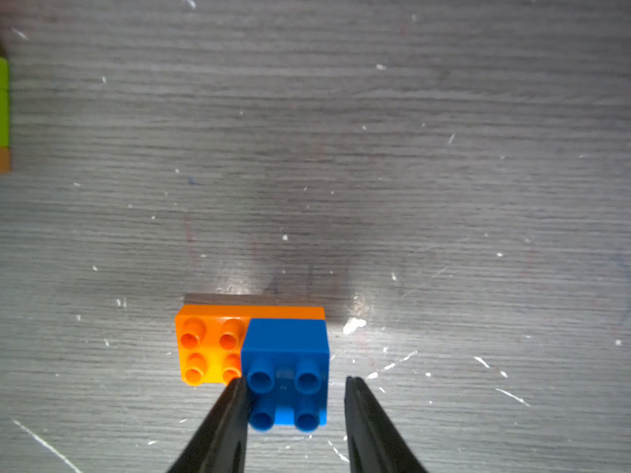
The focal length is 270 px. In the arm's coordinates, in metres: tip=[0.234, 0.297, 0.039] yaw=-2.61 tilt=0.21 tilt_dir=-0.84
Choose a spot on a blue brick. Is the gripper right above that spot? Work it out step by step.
Blue brick: pixel (286, 339)
Where the gripper would land: (307, 389)
Offset right in the picture ≈ -0.007 m
Offset up in the picture ≈ 0.018 m
Picture right, in the arm's axes = (cos(yaw), sin(yaw)) = (cos(-2.61), sin(-2.61)) = (-0.862, -0.507)
Picture up, in the arm's axes = (-sin(yaw), cos(yaw)) = (0.507, -0.862)
Move = offset right × picture right + offset up × picture up = -0.007 × (-0.862, -0.507) + 0.018 × (0.507, -0.862) = (0.015, -0.012) m
New position = tip + move = (0.234, 0.297) + (0.015, -0.012) = (0.249, 0.285) m
Length of the move = √(0.015² + (-0.012)²) = 0.019 m
Lined up (within 0.02 m)? 0.019 < 0.02, so yes
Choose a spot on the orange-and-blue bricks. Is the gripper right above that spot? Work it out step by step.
Orange-and-blue bricks: pixel (252, 351)
Where the gripper would land: (307, 389)
Offset right in the picture ≈ -0.018 m
Offset up in the picture ≈ 0.017 m
Picture right, in the arm's axes = (cos(yaw), sin(yaw)) = (cos(-2.61), sin(-2.61)) = (-0.862, -0.507)
Picture up, in the arm's axes = (-sin(yaw), cos(yaw)) = (0.507, -0.862)
Move = offset right × picture right + offset up × picture up = -0.018 × (-0.862, -0.507) + 0.017 × (0.507, -0.862) = (0.024, -0.006) m
New position = tip + move = (0.234, 0.297) + (0.024, -0.006) = (0.258, 0.291) m
Length of the move = √(0.024² + (-0.006)²) = 0.025 m
Lined up (within 0.02 m)? 0.025 ≥ 0.02, so no
